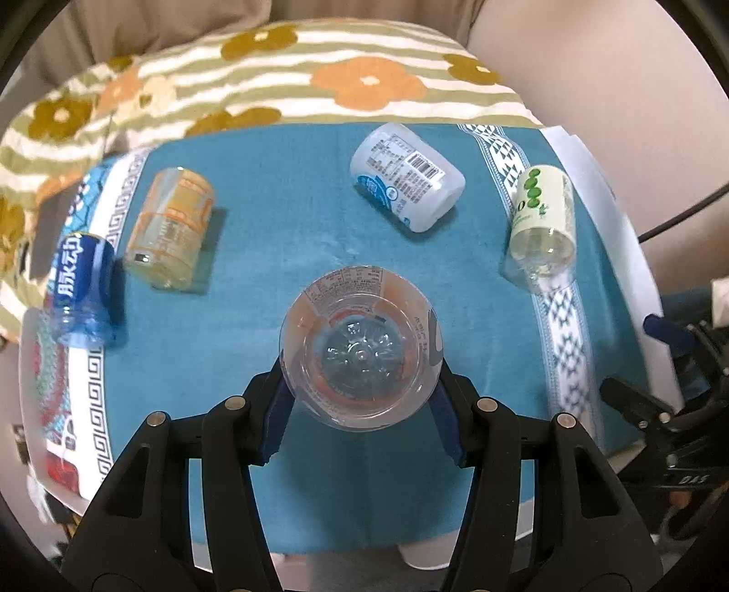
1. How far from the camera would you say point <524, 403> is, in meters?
approx. 0.190 meters
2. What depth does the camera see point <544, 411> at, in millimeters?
approx. 188 millimeters
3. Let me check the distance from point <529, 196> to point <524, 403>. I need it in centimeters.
approx. 17.9 centimeters
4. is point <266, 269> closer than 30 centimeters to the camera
yes
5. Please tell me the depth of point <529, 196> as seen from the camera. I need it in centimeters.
approx. 20.9 centimeters
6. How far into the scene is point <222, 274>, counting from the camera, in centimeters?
approx. 20.4 centimeters
